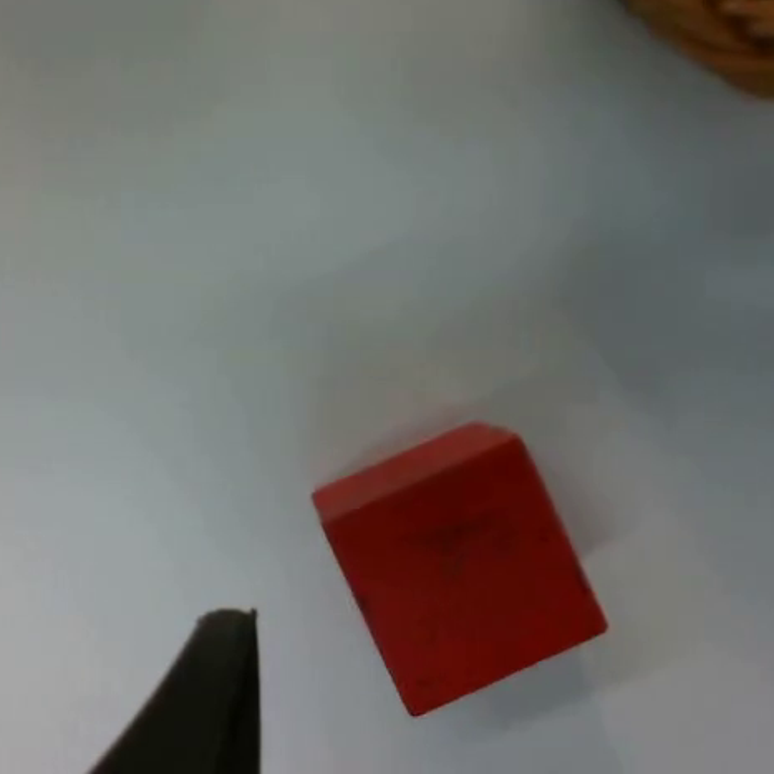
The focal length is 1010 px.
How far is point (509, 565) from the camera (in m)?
0.220
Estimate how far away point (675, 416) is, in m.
0.269
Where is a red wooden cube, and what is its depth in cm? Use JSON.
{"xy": [459, 562], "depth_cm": 22.0}
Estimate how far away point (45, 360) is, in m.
0.259
